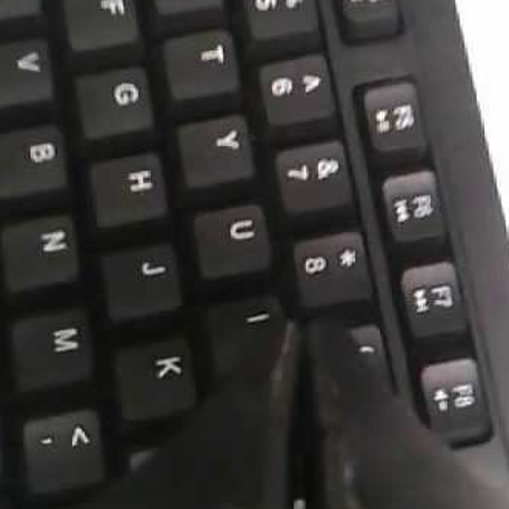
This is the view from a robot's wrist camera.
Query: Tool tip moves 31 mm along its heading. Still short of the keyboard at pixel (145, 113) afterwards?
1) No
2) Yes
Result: 2
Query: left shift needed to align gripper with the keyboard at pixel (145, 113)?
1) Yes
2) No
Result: 1
